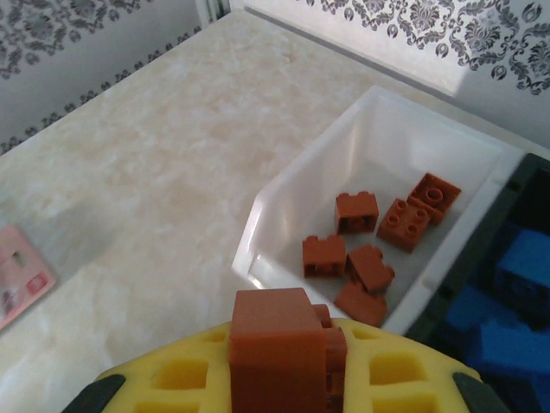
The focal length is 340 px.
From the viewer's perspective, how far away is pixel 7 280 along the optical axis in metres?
0.298

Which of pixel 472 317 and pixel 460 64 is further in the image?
pixel 460 64

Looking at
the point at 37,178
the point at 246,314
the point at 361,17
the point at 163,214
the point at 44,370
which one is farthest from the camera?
the point at 361,17

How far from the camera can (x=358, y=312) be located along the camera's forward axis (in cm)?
22.5

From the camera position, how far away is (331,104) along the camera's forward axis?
38.5 centimetres

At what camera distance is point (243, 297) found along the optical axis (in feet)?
0.277

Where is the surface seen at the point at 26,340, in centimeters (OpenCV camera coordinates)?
(-20.1, 10.8, 27.2)

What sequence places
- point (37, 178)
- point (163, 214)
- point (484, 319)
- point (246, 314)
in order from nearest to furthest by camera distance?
point (246, 314) < point (484, 319) < point (163, 214) < point (37, 178)

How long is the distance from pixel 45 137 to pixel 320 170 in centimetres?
34.1

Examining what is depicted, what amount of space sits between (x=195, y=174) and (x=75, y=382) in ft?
0.665

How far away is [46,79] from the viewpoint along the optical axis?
1.455 feet

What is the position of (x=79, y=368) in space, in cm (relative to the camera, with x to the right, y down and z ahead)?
(-14.9, 12.4, 25.6)

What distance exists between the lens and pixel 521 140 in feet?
1.090

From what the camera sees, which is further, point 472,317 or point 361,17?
point 361,17

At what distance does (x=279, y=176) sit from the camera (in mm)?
239

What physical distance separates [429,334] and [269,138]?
25.0 centimetres

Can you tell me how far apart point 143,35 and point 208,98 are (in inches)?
7.66

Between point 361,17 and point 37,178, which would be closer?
point 37,178

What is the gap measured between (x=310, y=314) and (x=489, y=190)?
0.196m

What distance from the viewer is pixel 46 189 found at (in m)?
0.357

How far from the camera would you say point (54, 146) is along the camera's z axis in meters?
0.391

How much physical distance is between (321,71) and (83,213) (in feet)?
1.022

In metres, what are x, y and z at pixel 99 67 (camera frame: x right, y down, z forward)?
(-0.251, -0.197, 0.483)
